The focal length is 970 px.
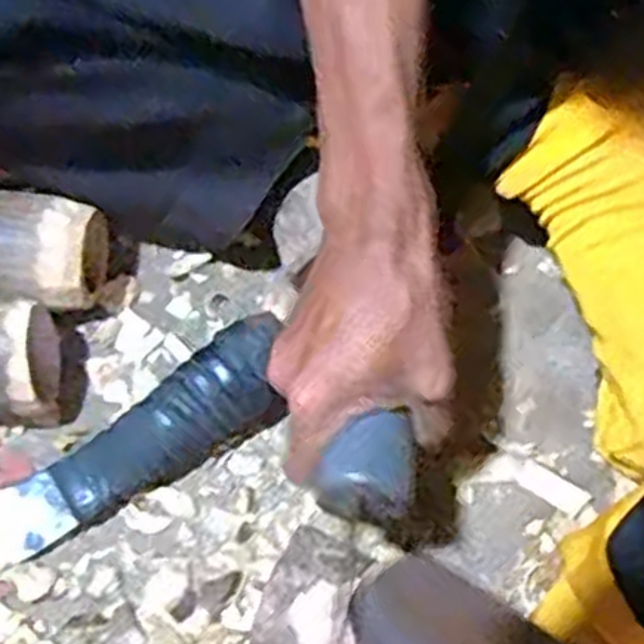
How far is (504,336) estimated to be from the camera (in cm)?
52.9

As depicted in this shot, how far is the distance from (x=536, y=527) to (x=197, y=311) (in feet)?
0.70

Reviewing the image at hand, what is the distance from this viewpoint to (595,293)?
469 millimetres

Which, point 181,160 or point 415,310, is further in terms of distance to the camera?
point 181,160

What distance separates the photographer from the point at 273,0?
1.427 ft

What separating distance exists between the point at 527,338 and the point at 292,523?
0.535 feet

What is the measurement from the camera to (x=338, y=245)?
15.92 inches

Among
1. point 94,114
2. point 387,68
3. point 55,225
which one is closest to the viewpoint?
point 387,68

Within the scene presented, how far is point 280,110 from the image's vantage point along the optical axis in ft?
1.48

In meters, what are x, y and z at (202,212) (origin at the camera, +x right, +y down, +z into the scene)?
(-0.061, -0.055, 0.500)

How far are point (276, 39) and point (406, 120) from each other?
0.09 meters

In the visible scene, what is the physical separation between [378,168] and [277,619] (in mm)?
188

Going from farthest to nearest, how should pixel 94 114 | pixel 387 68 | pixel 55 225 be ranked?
pixel 55 225
pixel 94 114
pixel 387 68

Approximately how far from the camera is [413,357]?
1.303 feet

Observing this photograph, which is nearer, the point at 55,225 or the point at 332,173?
the point at 332,173

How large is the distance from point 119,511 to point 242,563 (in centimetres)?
6.7

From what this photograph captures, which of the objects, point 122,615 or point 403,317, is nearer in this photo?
point 403,317

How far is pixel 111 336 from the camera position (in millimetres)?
528

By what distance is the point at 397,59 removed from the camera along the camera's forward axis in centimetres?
37.3

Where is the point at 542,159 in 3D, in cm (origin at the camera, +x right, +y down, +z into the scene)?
(10.6, -7.7, 47.5)

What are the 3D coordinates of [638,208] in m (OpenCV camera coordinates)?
(0.151, -0.054, 0.468)

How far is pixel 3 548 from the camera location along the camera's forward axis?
0.47 m

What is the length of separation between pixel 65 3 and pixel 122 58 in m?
0.03
